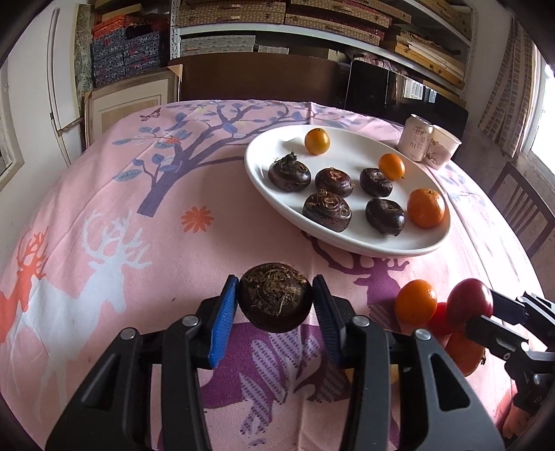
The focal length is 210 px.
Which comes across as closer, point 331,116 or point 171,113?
point 171,113

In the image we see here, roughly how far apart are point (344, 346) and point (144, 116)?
0.575 metres

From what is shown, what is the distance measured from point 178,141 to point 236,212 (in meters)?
0.204

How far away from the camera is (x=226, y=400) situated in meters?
0.094

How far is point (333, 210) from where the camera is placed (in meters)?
0.170

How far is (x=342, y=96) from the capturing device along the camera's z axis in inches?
37.18

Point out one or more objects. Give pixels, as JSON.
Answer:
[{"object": "dark water chestnut", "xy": [275, 301]}, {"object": "dark wooden chair", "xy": [523, 204]}]

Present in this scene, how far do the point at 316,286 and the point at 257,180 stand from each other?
0.105 metres

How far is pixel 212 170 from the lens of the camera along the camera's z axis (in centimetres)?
24.6

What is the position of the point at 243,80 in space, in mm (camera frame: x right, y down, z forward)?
(-156, -742, 882)

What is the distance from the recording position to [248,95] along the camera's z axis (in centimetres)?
93.3

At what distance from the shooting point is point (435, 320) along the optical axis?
12.3cm

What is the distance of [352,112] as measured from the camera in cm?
51.2

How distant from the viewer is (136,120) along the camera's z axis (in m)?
0.383

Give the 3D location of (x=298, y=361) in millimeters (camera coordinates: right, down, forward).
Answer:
(15, 85, 117)

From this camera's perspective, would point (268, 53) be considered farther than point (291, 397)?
Yes

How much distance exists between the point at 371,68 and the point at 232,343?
120.8 centimetres

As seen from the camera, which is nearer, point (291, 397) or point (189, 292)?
point (291, 397)
